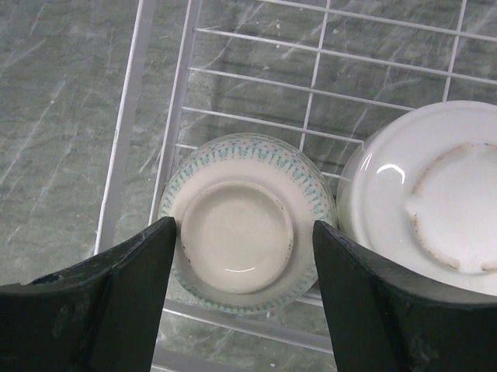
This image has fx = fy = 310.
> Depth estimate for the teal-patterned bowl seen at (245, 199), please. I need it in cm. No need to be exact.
14
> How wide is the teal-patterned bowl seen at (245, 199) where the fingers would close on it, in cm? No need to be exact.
8
